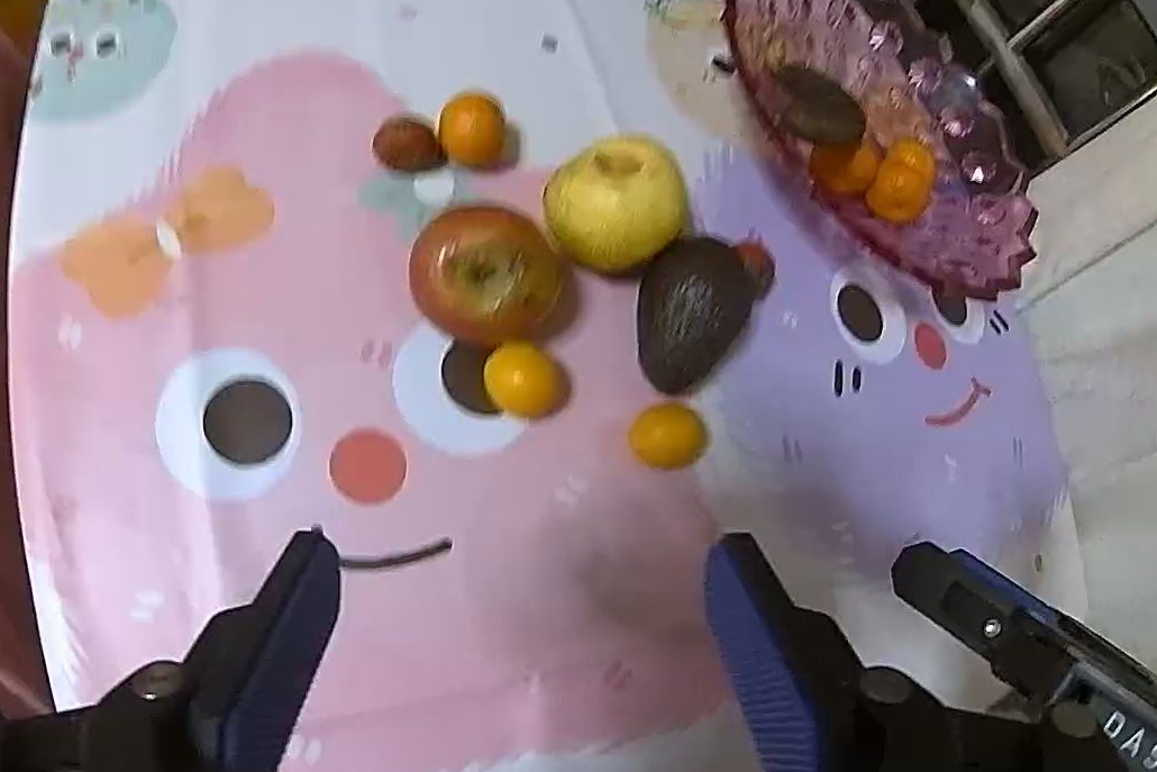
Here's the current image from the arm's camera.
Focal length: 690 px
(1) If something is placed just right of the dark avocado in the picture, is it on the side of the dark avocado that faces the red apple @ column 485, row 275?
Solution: No.
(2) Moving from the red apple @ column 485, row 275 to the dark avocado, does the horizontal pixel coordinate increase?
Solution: Yes.
